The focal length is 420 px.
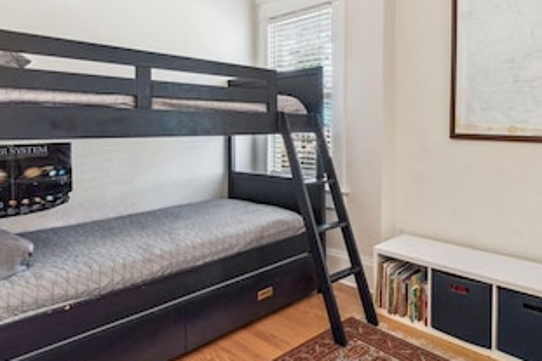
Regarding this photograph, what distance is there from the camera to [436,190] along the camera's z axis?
2615 millimetres

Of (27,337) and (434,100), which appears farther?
(434,100)

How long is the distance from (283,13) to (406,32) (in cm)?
115

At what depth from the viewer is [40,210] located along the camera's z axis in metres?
2.76

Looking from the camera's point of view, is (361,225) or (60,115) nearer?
(60,115)

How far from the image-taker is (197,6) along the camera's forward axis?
10.8 feet

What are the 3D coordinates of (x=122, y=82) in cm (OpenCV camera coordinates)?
(-63, -45, 192)

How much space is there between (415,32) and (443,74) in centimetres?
36

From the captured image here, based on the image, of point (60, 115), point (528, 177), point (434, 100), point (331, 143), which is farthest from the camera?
point (331, 143)

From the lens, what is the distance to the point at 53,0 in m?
2.66

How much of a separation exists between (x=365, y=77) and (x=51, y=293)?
2.08m

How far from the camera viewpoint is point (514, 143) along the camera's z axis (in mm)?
2181

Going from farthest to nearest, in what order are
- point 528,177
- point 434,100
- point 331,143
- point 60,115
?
point 331,143 → point 434,100 → point 528,177 → point 60,115

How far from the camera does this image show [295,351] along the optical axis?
7.49 ft

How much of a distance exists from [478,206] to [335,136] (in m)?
1.11

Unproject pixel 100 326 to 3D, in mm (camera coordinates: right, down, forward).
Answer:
(-684, 589, 2032)

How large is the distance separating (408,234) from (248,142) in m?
1.61

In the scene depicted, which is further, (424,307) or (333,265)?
(333,265)

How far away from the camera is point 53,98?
178 cm

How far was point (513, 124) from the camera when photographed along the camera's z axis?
2.16 meters

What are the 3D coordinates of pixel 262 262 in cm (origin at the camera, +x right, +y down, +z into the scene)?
(-2, 45, 259)

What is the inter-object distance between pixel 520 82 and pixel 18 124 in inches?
93.2

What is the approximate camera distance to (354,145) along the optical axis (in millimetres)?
2911
